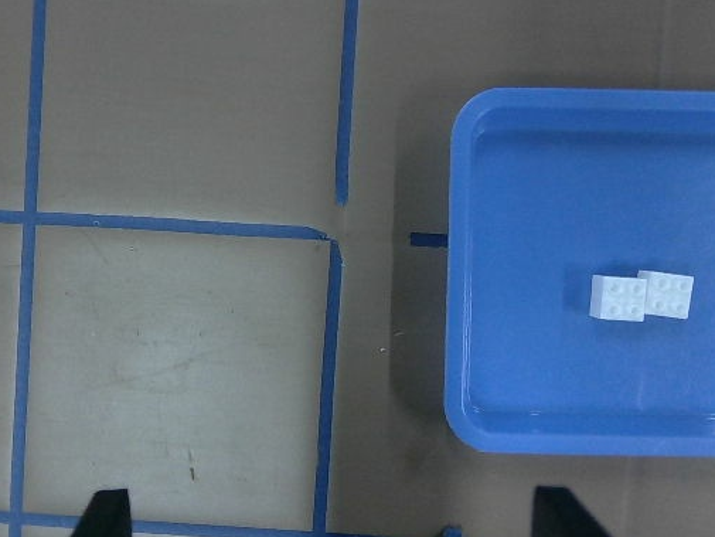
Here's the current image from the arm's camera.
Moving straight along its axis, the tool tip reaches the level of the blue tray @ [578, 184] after 35.7 centimetres.
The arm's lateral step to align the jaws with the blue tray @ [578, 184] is 21.1 centimetres right.
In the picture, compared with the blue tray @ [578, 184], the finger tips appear lower.
